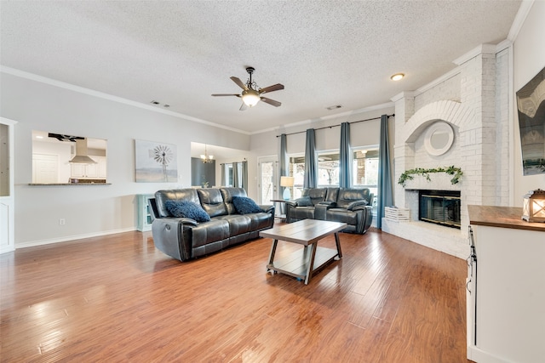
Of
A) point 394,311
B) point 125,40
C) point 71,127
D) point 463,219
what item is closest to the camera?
point 394,311

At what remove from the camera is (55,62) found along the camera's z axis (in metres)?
3.29

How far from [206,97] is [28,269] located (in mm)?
3909

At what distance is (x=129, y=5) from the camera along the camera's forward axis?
2.23 metres

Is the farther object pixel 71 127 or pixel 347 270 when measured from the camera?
pixel 71 127

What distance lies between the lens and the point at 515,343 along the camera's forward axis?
4.04 feet

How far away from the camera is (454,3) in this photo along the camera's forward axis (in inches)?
88.0

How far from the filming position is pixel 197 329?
5.48 ft

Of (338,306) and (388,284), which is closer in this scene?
(338,306)

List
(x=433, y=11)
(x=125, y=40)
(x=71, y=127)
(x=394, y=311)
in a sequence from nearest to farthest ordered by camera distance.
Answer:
(x=394, y=311), (x=433, y=11), (x=125, y=40), (x=71, y=127)

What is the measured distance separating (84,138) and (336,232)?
211 inches

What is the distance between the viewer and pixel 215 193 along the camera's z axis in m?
4.39

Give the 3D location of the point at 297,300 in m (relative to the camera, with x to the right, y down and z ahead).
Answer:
(0.24, 1.15, 2.06)

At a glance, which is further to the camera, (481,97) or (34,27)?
(481,97)

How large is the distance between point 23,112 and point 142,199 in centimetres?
239

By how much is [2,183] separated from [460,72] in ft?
25.0

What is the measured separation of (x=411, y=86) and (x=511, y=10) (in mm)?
1847

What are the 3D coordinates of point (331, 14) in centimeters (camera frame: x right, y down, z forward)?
(65, -184, 235)

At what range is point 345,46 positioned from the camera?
2.90m

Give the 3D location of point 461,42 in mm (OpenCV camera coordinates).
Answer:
(2543, -1871, 2871)

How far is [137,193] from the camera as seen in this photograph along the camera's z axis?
500 cm

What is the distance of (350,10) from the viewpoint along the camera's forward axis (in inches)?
90.2

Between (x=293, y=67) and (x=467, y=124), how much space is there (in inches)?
111
